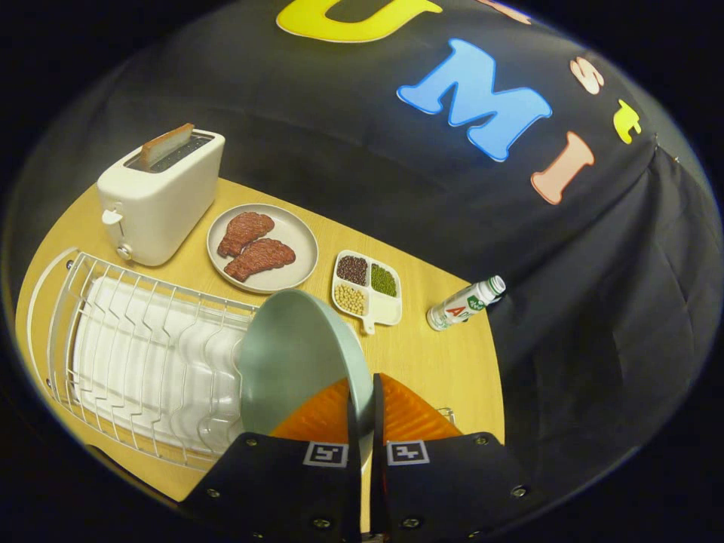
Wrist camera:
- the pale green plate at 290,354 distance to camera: 20 centimetres.
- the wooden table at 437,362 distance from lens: 45 centimetres.
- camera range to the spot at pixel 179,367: 22 centimetres.
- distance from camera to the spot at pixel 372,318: 42 centimetres.
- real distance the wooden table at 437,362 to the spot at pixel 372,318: 18 centimetres.
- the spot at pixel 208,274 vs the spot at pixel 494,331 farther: The spot at pixel 494,331.
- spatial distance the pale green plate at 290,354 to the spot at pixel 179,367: 17 centimetres.
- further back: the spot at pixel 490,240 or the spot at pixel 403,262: The spot at pixel 490,240.
